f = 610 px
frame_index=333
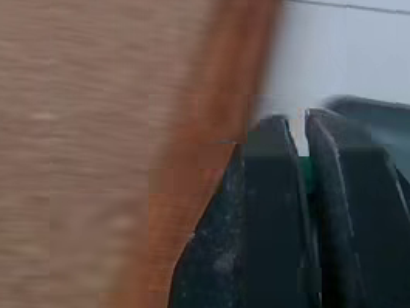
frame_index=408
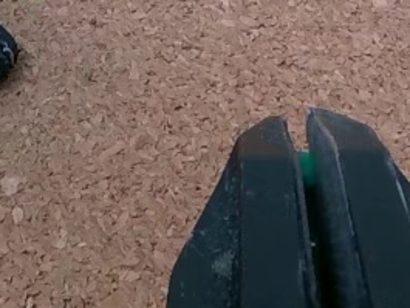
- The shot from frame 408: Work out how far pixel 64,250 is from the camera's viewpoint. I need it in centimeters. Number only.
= 10.6
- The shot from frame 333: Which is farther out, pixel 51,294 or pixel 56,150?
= pixel 56,150
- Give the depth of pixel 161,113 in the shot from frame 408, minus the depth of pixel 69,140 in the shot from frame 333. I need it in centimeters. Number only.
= -4.1
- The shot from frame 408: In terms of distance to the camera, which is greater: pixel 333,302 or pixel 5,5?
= pixel 5,5
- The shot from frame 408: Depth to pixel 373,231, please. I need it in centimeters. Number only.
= 6.6
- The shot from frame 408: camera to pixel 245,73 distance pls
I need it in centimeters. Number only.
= 12.3
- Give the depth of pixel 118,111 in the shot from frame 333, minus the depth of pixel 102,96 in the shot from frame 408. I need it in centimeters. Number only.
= 4.1
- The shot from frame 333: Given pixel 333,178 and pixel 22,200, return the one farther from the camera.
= pixel 22,200
